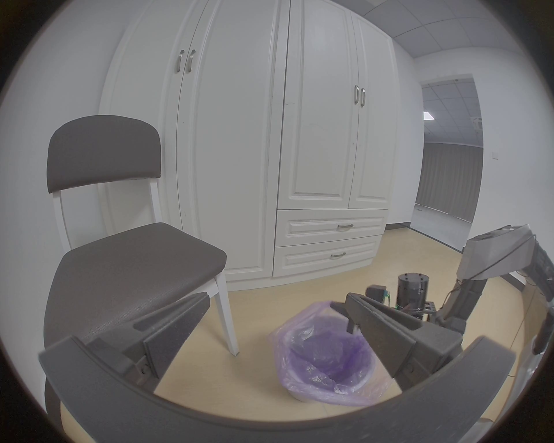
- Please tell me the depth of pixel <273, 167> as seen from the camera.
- About 57.8 centimetres
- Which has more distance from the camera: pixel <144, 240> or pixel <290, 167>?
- Pixel <290, 167>
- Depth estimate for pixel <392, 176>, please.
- About 78.8 centimetres
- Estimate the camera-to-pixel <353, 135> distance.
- About 62.5 centimetres
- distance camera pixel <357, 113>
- About 58.9 centimetres
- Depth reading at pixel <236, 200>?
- About 58.1 centimetres
